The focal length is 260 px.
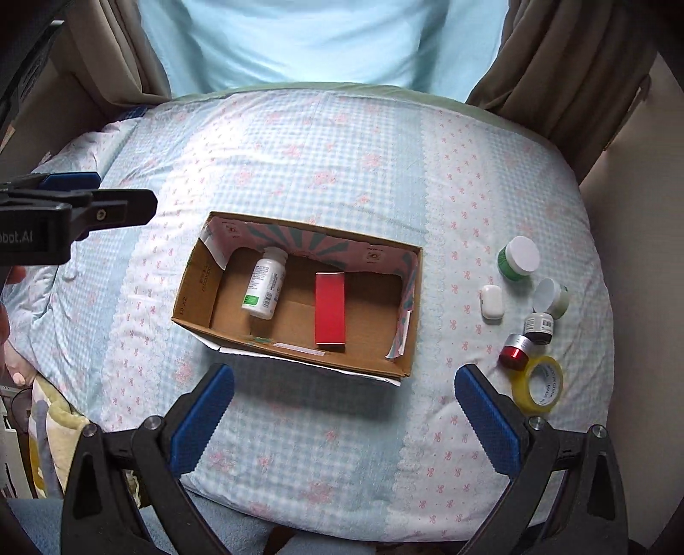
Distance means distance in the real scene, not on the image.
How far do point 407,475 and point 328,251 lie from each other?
364 millimetres

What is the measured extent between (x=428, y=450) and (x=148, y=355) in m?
0.508

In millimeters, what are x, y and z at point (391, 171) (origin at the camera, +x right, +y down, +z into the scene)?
(97, -239, 477)

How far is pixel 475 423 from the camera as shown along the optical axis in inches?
3.56

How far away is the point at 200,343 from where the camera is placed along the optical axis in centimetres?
38.6

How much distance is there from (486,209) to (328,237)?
0.337 metres

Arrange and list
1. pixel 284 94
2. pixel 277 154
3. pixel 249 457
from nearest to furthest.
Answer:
pixel 249 457 → pixel 277 154 → pixel 284 94

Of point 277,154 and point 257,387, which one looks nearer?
point 257,387

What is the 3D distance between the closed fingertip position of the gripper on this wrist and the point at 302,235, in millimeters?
259

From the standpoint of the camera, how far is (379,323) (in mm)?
394

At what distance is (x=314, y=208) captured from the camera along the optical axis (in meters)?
0.455

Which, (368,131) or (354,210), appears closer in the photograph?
(354,210)

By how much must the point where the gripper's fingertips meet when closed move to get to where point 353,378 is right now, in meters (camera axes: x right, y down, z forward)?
(0.015, 0.090, 0.242)

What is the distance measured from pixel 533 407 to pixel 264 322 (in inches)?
18.02

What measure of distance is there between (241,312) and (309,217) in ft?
0.665

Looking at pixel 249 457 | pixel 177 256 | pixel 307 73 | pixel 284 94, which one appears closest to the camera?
pixel 249 457

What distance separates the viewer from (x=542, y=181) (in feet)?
1.553

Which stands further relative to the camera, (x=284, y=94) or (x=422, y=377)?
(x=284, y=94)

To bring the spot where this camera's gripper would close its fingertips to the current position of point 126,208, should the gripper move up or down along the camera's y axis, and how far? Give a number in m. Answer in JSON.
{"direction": "up", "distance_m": 0.076}

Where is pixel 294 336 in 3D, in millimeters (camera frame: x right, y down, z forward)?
(-72, 67, 389)

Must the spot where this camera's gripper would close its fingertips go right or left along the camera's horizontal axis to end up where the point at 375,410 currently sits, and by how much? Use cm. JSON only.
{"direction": "right", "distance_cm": 4.7}

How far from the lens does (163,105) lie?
61.8 centimetres

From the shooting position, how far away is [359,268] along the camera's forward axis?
0.399 meters

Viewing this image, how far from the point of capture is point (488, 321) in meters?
0.393

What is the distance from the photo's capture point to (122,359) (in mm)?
372

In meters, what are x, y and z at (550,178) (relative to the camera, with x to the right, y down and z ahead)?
(0.549, -0.299, 0.478)

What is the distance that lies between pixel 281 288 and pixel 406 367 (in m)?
0.230
